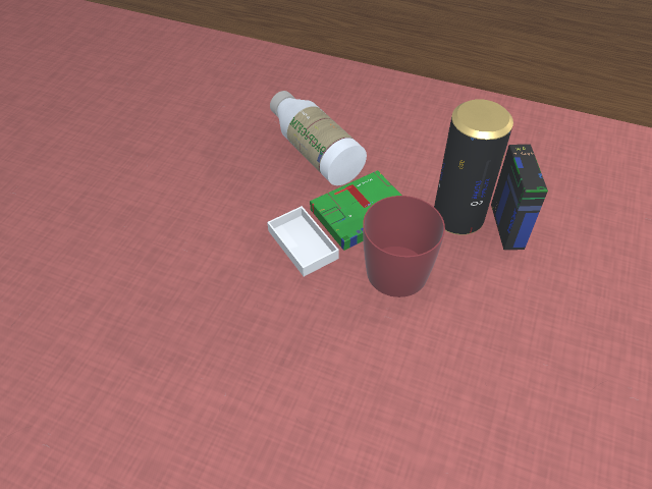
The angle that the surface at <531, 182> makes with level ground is 0°.
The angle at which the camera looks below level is 51°.
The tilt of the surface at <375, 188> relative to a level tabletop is 0°.
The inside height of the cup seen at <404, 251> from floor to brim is 6.5cm.
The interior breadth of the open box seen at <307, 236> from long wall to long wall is 3.8cm.
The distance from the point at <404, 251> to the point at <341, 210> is 7.7cm.
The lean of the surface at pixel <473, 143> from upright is 0°.
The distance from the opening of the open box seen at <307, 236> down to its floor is 1.2cm.
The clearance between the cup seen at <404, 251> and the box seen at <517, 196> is 7.5cm.
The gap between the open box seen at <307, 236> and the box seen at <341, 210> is 0.9cm.
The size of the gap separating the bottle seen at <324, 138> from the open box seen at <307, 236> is 4.3cm.
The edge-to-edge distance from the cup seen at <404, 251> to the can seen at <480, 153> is 3.6cm.
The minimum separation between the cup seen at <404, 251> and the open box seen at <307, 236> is 2.7cm.
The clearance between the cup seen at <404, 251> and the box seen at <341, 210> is 1.8cm.
